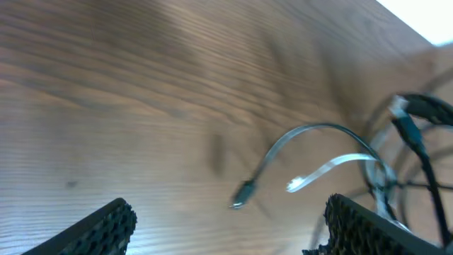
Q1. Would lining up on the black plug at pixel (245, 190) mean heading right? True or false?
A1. True

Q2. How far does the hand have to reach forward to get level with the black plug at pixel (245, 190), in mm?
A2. 179mm

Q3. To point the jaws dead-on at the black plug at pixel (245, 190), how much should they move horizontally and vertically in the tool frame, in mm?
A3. Right 25mm and down 148mm

